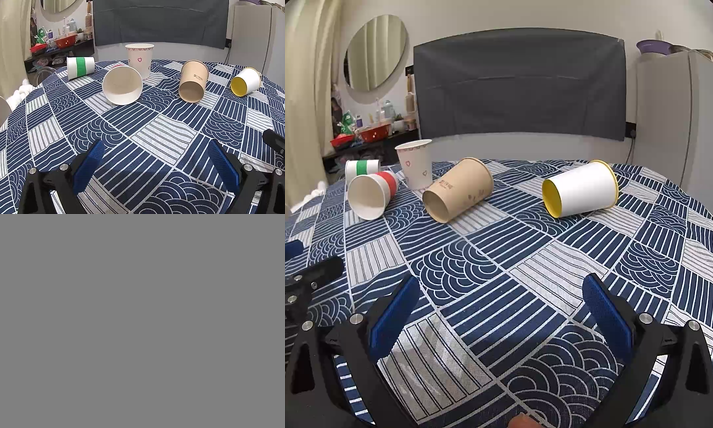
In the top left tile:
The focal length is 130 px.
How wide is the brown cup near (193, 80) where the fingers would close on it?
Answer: Around 5.2 centimetres.
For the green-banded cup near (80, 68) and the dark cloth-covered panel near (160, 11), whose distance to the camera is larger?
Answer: The dark cloth-covered panel.
